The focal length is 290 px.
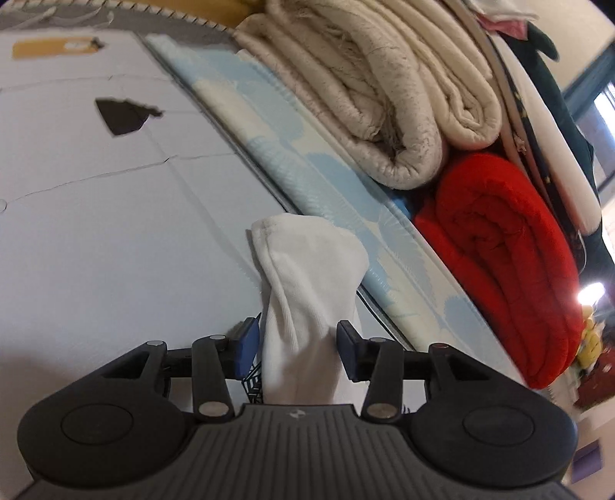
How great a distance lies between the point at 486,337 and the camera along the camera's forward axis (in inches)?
17.64

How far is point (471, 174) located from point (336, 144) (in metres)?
0.244

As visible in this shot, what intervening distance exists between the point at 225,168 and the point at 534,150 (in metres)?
0.594

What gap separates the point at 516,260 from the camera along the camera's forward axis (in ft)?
1.365

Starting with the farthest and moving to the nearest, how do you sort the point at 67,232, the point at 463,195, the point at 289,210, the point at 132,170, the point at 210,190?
the point at 463,195, the point at 289,210, the point at 210,190, the point at 132,170, the point at 67,232

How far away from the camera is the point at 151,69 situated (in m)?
0.255

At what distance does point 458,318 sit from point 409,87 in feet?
1.260

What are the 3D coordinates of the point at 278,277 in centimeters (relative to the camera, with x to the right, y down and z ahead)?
(-1.5, 1.3, 18.8)

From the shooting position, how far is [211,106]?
0.283 m

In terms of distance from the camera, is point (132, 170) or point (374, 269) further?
point (374, 269)

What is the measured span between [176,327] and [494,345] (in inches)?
22.22

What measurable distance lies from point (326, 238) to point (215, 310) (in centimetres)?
9.7

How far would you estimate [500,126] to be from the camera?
39.9 cm

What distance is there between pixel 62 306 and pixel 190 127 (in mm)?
206

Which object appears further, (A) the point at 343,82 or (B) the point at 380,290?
(A) the point at 343,82

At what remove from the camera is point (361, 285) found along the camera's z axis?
0.910ft

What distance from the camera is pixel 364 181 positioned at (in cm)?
45.6

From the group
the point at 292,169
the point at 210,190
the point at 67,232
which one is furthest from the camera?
the point at 292,169

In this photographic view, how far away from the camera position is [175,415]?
0.055 m

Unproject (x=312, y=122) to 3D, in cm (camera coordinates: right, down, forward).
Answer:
(2.0, -23.2, 45.3)

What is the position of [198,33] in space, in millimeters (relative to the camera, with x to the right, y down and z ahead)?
(-201, -441, 408)

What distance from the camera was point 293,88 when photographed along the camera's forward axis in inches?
18.76

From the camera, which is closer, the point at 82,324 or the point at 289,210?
the point at 82,324
